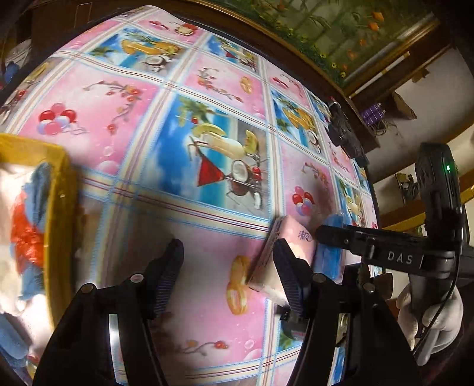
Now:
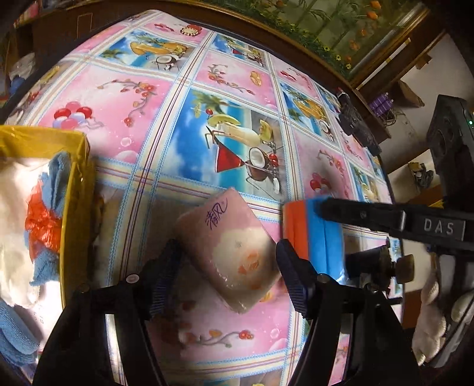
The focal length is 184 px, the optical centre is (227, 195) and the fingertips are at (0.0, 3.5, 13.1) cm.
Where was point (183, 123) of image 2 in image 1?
[166, 133]
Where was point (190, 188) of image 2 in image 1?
[169, 203]
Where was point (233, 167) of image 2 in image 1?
[214, 180]
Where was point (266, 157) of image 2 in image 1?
[249, 170]
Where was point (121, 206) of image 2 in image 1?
[101, 219]
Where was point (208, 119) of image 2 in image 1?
[192, 128]
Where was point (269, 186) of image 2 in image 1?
[250, 201]
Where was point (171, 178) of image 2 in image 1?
[152, 192]
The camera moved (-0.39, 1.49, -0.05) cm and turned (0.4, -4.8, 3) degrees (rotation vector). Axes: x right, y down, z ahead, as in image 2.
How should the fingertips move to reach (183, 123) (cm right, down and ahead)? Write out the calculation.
In image 1: (166, 133)
Lens distortion: small
Without the rotation = (166, 133) rotated by (-0.4, 4.8, -3) degrees = (180, 139)
Parallax in y = 139 - 123 = 16 px
Pixels from centre = 139 - 195 = -56 px
Depth = (focal length × move down - pixels from centre × move ahead) / parallax = (184 × 1.49 - (-56) × (-0.05)) / 16 = (274.16 - 2.8) / 16 = 271.36 / 16 = 17.0 cm
Right of the camera ≈ -4.4 cm
Down from the camera ≈ -7.1 cm
Offset = (right, down, depth) - fingertips = (-4.4, -7.1, 17.0) - (0.0, 3.5, 13.1) = (-4.4, -10.6, 3.9) cm
If I closed now, would that point be between the fingertips? no
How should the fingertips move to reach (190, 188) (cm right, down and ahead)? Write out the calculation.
In image 1: (169, 203)
Lens distortion: small
Without the rotation = (169, 203) rotated by (-0.4, 4.8, -3) degrees = (186, 207)
Parallax in y = 207 - 188 = 19 px
Pixels from centre = 207 - 195 = 12 px
Depth = (focal length × move down - pixels from centre × move ahead) / parallax = (184 × 1.49 - 12 × (-0.05)) / 19 = (274.16 - (-0.6)) / 19 = 274.76 / 19 = 14.5 cm
Right of the camera = (x - centre x) × depth / focal length = (190 - 227) × 14.5 / 184 = -2.9 cm
Down from the camera = (y - centre y) × depth / focal length = (188 - 195) × 14.5 / 184 = -0.6 cm
Offset = (right, down, depth) - fingertips = (-2.9, -0.6, 14.5) - (0.0, 3.5, 13.1) = (-2.9, -4.1, 1.4) cm
If I closed now, would that point be between the fingertips? no
